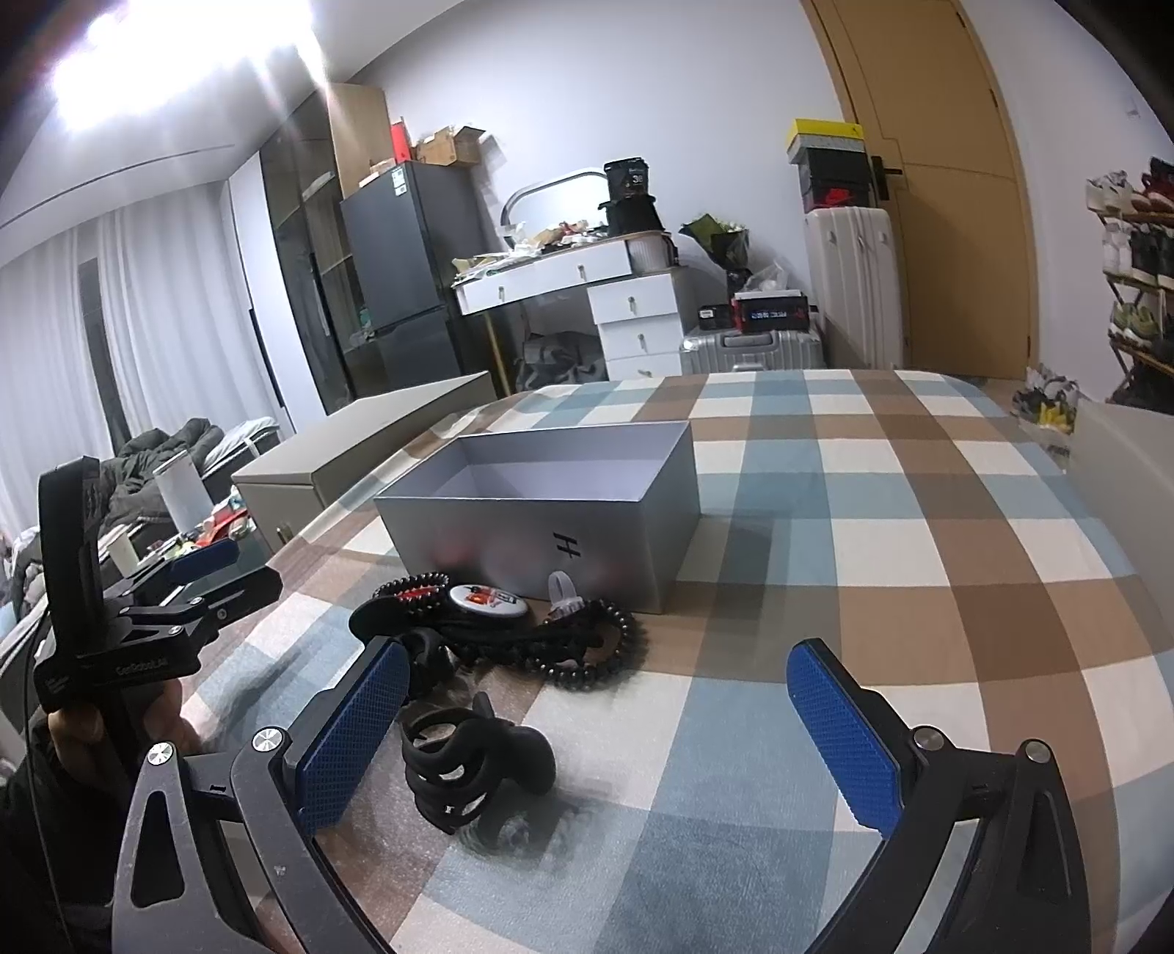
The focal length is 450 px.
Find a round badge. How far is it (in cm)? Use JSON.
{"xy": [486, 601], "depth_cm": 22.4}
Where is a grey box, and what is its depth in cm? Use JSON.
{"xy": [601, 505], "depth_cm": 19.6}
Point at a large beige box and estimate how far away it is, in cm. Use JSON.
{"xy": [307, 472], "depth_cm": 45.8}
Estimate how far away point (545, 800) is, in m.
0.141
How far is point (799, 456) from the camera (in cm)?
33.4
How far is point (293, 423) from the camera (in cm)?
270.9
